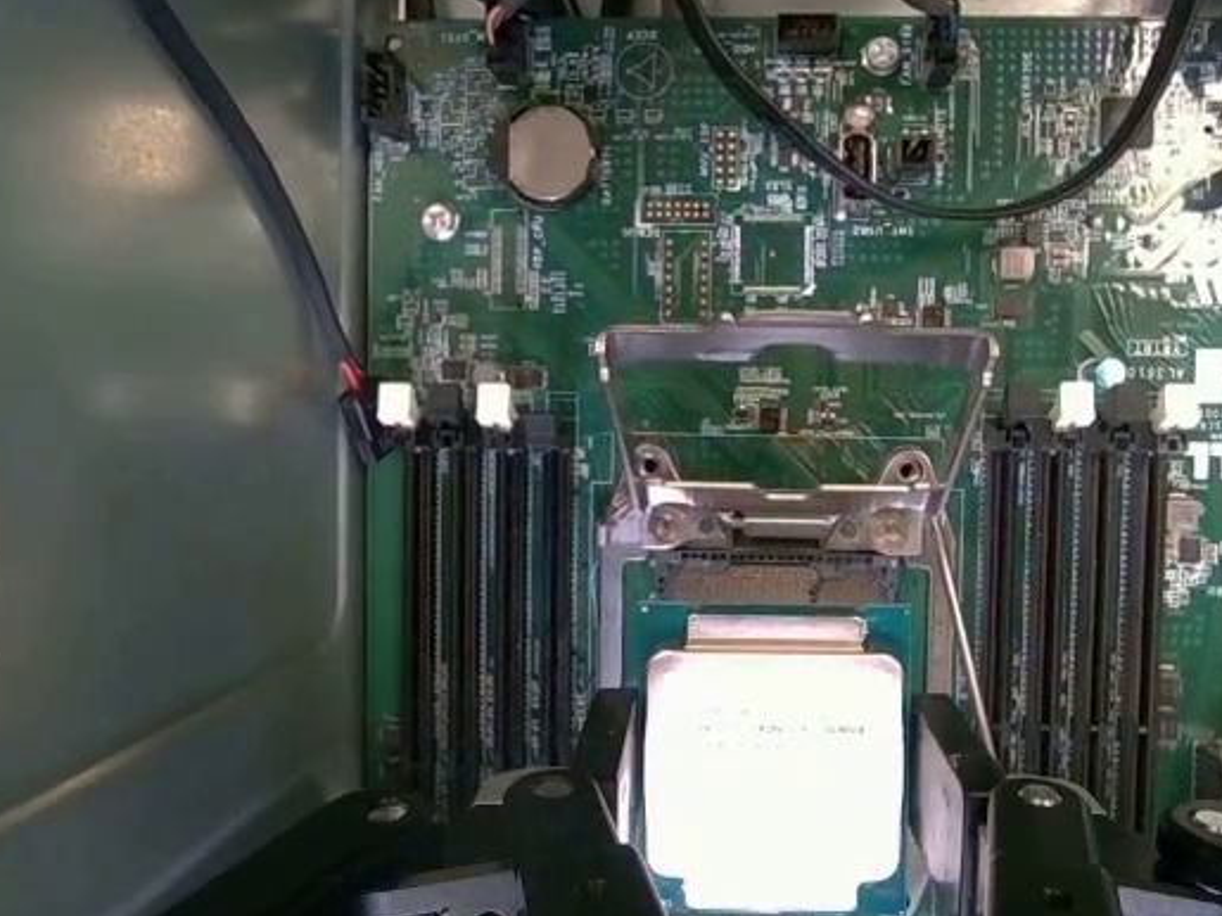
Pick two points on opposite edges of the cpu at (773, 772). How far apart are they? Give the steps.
Physical size ≈ 4.3 cm
Endpoints: (773, 615), (773, 912)
Size in pixels = 912 - 615 = 297 px
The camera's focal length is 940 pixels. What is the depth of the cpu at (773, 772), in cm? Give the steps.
Distance = focal length * physical size / size in pixels = 940 * 4.3 / 297 = 13.6 cm
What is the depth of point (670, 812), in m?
0.137
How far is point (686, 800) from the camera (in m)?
0.137
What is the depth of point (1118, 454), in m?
0.194
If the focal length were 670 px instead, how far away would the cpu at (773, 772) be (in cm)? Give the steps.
Distance = focal length * physical size / size in pixels = 670 * 4.3 / 297 = 9.7 cm
